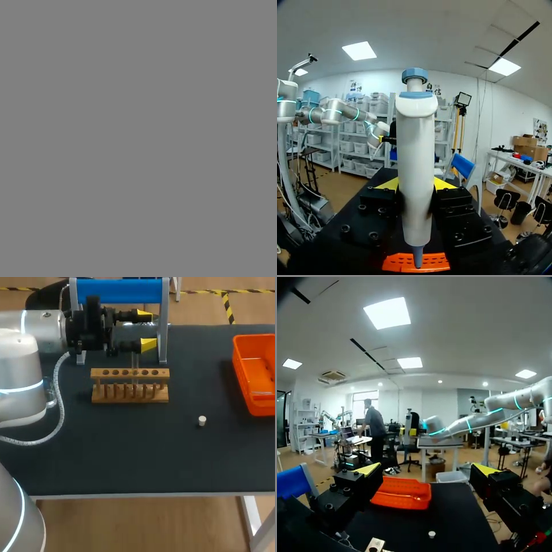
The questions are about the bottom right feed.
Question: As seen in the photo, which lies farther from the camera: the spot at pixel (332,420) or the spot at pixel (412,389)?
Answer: spot at pixel (412,389)

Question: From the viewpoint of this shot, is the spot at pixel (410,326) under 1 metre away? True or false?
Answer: false

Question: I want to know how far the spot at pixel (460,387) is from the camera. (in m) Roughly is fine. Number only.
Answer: 5.0

